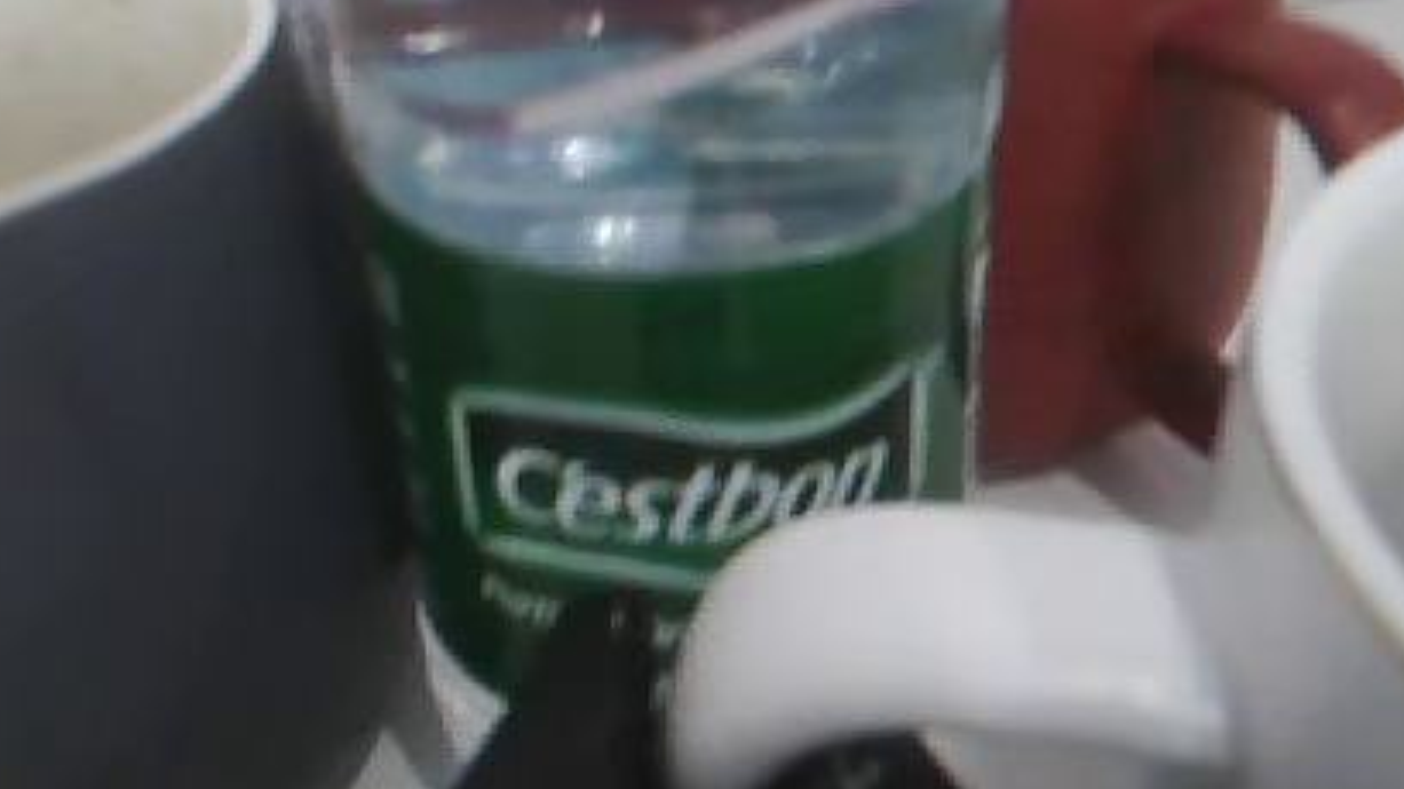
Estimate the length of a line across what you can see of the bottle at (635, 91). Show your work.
Actual span ≈ 5.5 cm
Edges: (339, 100), (998, 81)
Span in pixels = √((998 - 339)² + (100 - 81)²) = 659 px
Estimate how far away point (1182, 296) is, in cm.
21.7
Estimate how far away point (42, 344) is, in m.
0.135
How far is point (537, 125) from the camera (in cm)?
12.8
